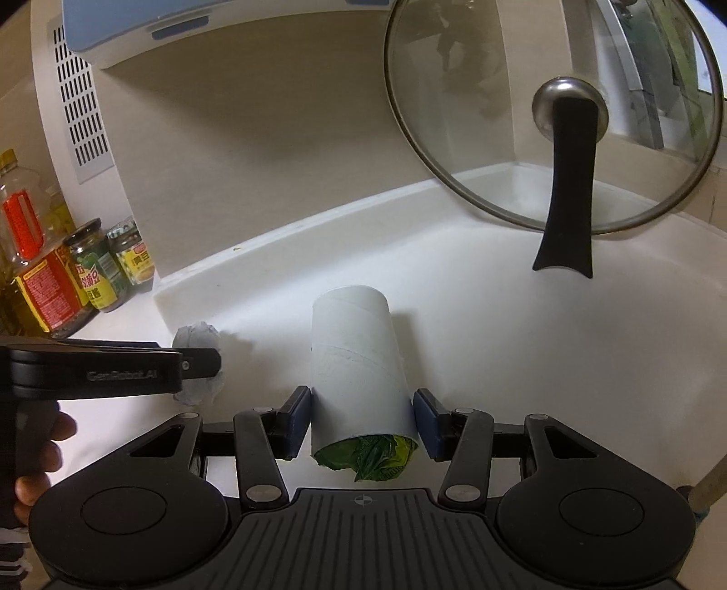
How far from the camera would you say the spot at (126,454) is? about 6.0 cm
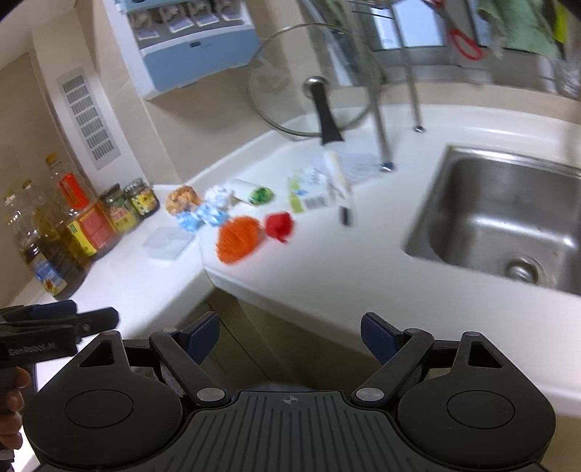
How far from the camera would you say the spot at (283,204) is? about 45.2 cm
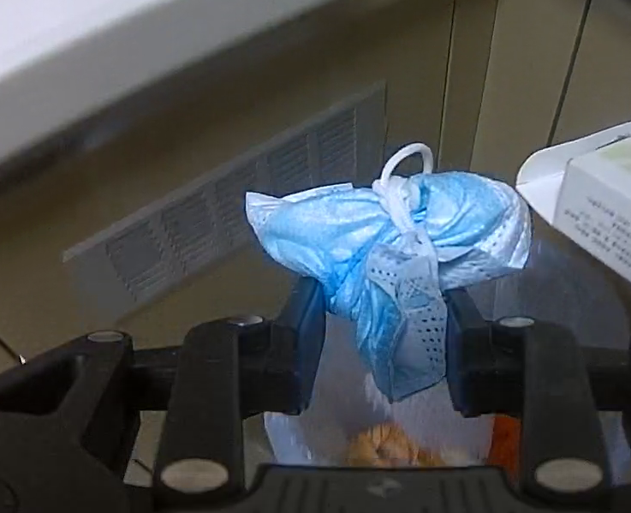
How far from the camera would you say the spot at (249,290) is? about 47.4 cm
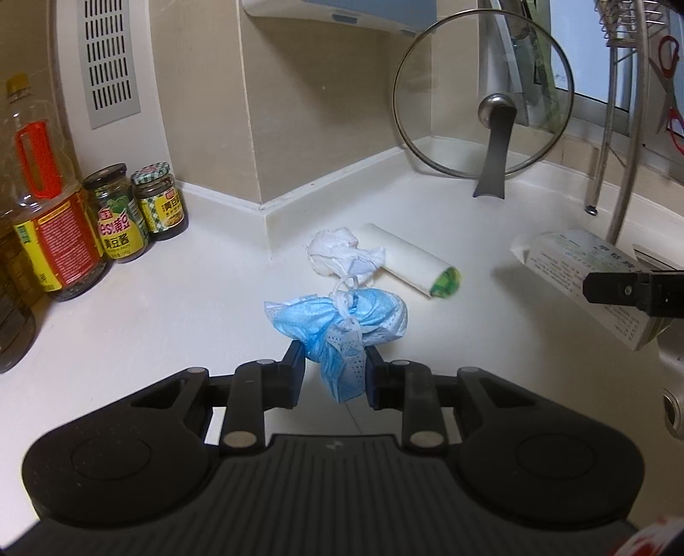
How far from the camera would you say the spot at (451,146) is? about 59.9 cm
